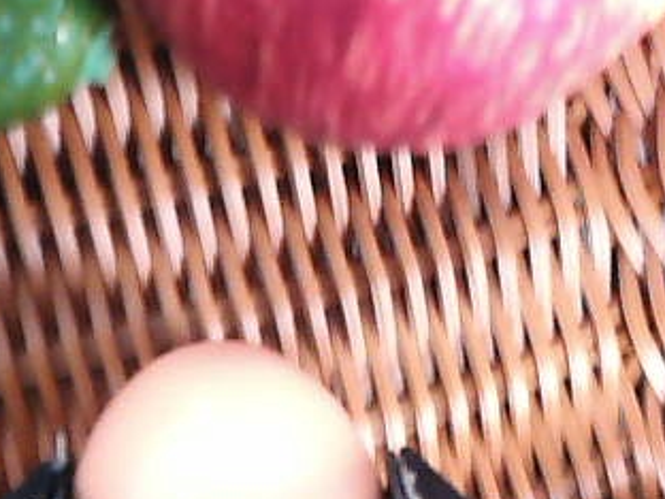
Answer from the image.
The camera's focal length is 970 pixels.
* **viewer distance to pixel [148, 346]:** 5.8 inches
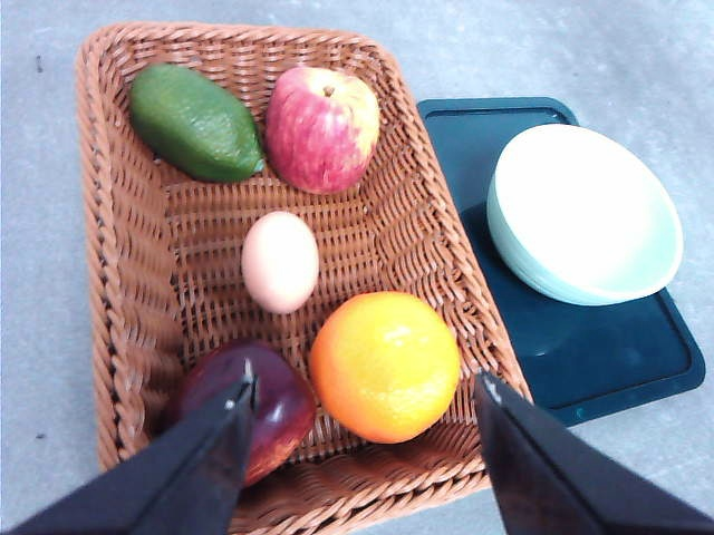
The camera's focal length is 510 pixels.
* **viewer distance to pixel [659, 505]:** 2.9 inches
